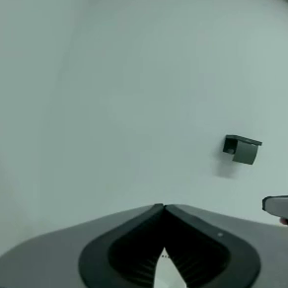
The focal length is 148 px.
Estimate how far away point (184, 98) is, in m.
0.829
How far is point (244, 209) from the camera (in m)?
0.832
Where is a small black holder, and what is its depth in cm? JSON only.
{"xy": [243, 147], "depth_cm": 73.6}
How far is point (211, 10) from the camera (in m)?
0.863
